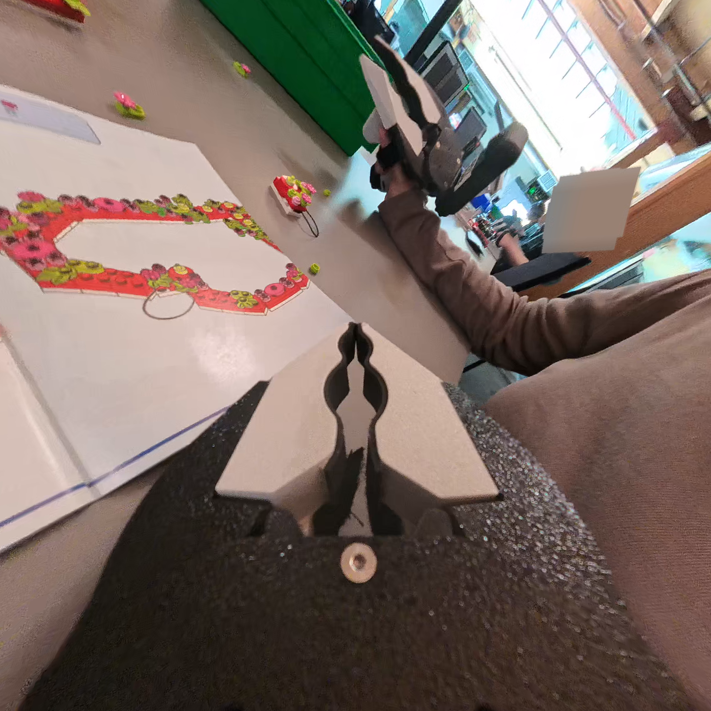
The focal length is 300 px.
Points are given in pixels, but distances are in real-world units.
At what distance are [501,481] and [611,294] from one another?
15.08 inches

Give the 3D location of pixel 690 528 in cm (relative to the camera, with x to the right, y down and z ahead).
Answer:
(16.1, 8.3, 14.3)

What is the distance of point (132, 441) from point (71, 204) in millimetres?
106

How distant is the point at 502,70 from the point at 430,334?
6977mm

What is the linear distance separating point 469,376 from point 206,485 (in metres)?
2.70

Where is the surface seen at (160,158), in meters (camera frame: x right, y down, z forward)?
(-0.119, -0.121, 0.182)

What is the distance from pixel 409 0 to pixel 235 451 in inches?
305.95

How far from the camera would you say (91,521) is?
8.9cm

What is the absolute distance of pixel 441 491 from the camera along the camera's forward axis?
6.4cm

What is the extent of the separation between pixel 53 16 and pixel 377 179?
0.32 meters

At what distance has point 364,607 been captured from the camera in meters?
0.04

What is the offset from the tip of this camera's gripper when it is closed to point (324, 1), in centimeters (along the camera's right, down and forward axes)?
(-3.5, -38.9, 18.9)

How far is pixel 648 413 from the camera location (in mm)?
193

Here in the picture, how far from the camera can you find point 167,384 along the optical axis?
0.390 ft

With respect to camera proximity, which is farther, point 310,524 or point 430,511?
point 310,524

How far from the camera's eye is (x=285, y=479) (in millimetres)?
67

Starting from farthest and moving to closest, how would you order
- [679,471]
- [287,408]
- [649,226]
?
[649,226], [679,471], [287,408]

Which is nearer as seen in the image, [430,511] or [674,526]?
[430,511]

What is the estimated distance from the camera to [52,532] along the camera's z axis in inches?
3.24

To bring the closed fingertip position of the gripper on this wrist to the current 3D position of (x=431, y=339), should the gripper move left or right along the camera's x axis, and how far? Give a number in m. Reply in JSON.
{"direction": "right", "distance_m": 0.086}

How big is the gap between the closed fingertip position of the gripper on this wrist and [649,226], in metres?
1.66

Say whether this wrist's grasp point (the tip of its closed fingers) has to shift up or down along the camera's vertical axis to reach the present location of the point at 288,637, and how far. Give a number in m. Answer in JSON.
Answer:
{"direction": "down", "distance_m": 0.055}

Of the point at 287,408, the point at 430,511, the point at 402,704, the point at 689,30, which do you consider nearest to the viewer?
the point at 402,704

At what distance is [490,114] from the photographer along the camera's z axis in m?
4.92

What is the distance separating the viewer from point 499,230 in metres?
1.88

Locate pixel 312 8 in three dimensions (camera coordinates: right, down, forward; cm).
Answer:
(-5.0, -40.4, 34.7)

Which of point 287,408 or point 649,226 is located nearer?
point 287,408
